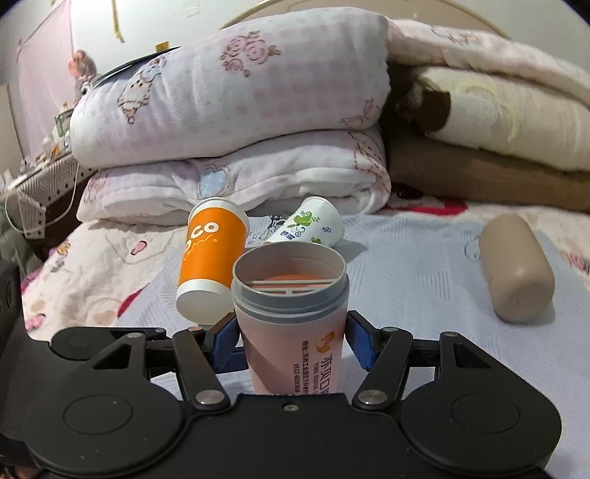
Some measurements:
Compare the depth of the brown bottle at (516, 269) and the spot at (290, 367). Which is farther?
brown bottle at (516, 269)
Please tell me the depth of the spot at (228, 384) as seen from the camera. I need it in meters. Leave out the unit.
0.212
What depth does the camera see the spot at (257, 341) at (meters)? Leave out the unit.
0.116
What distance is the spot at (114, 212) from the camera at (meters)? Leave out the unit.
0.464
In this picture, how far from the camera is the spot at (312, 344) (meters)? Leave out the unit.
0.115
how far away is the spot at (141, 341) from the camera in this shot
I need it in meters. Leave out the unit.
0.081
